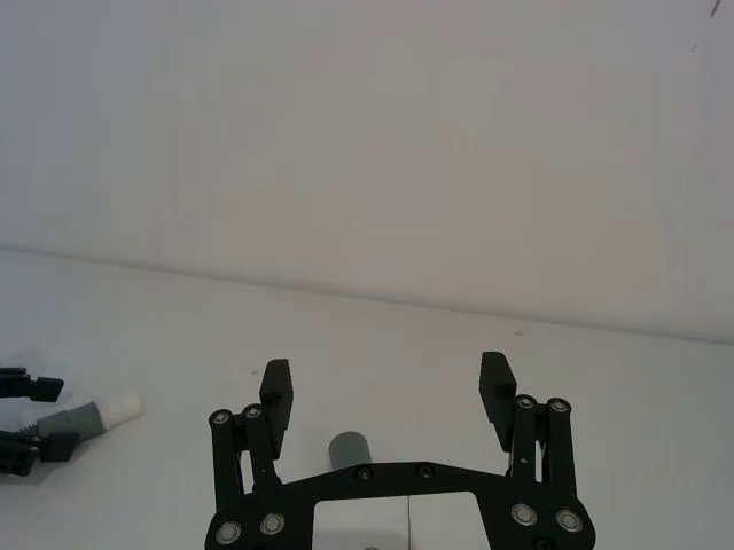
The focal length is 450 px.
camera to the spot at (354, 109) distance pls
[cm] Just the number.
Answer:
43.8
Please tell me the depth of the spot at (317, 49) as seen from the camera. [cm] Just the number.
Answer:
41.6
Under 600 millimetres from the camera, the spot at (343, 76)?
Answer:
Yes.
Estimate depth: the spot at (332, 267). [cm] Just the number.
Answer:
53.0
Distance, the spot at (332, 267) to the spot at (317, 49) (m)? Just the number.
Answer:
0.231
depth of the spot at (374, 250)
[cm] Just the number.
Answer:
51.0
